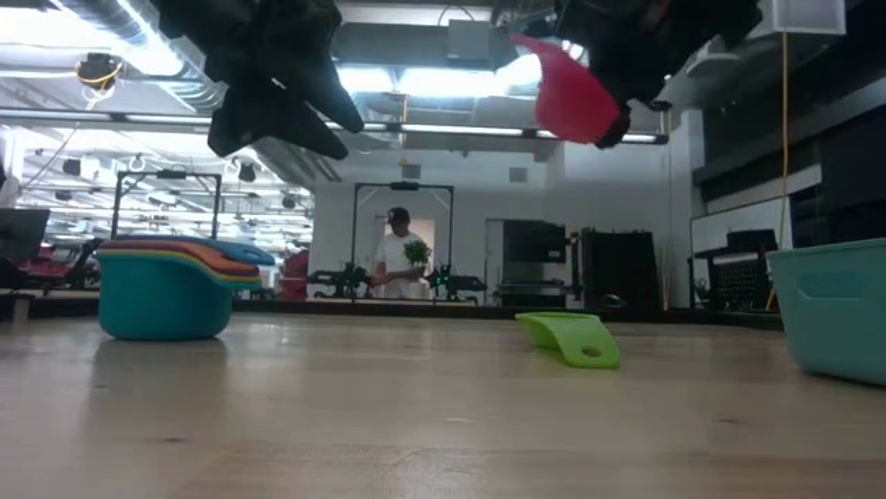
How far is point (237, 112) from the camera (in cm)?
32.8
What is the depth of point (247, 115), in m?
0.313
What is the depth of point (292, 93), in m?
0.338
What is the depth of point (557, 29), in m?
0.411
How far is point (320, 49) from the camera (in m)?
0.298
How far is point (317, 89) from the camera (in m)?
0.290
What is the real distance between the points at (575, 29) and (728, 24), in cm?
13.8
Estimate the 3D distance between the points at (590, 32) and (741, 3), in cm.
12.9
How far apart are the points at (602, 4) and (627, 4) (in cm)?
1.9
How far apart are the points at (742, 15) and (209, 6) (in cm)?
42.5
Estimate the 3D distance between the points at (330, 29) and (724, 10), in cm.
32.8
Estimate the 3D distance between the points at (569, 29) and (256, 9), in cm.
26.7
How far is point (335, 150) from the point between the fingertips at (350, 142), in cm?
1.4
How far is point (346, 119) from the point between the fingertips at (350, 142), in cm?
2.1
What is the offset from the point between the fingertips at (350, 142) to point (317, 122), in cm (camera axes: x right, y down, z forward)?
-2.7, -1.7, 1.3
